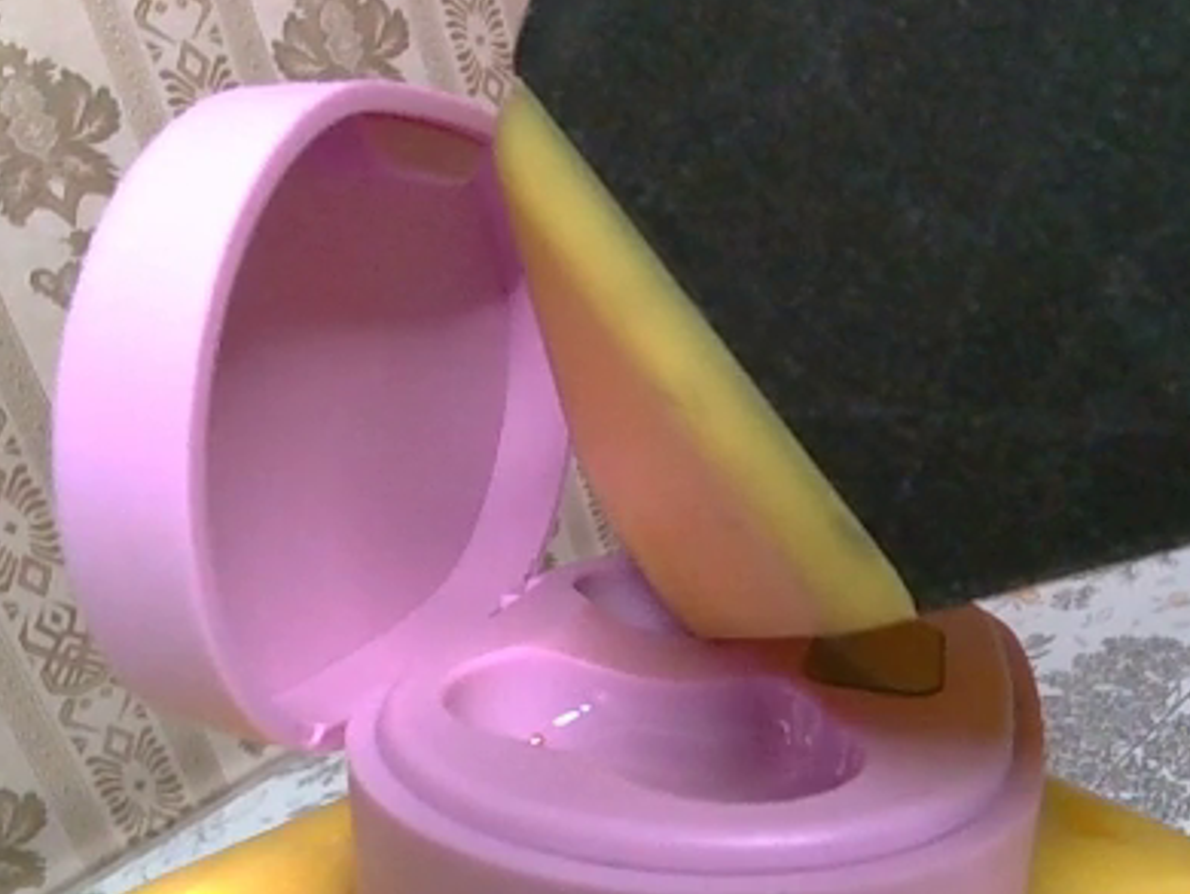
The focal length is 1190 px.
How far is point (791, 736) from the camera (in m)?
0.07
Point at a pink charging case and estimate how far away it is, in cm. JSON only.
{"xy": [685, 883], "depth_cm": 5.2}
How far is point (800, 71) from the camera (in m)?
0.05
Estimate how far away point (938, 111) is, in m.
0.05
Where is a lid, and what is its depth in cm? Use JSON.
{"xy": [312, 431], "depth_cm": 8.5}
